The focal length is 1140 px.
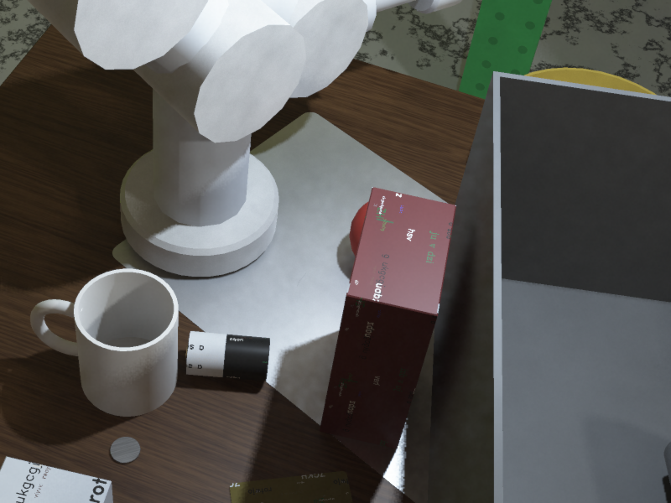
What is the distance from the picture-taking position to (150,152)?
971 mm

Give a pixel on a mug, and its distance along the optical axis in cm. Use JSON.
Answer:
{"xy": [120, 323], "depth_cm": 87.0}

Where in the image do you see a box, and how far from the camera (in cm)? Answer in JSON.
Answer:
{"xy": [387, 316], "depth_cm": 73.5}

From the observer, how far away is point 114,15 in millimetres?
667

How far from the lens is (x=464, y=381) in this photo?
737 mm

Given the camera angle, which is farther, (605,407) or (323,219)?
(323,219)

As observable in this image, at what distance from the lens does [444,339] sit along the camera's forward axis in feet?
2.81

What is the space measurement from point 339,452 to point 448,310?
0.13m

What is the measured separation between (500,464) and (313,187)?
0.46 m

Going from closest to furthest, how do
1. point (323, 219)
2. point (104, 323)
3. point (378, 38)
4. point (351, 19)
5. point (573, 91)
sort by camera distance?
point (573, 91) < point (104, 323) < point (351, 19) < point (323, 219) < point (378, 38)

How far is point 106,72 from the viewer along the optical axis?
3.544 ft

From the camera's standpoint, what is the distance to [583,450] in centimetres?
86.7

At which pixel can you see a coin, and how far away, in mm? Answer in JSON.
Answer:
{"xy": [125, 450], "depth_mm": 825}

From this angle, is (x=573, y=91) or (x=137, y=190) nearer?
(x=573, y=91)

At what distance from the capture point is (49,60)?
1082 millimetres

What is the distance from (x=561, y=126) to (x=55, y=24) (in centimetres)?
36.6

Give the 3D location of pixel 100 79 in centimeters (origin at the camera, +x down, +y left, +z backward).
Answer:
(-16.2, 22.1, -107.3)

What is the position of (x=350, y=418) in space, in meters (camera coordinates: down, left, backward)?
(0.122, -0.011, -0.833)

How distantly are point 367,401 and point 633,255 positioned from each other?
270mm

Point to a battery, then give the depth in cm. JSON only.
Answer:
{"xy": [227, 355], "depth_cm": 85.3}

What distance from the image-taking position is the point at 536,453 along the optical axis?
86.1cm
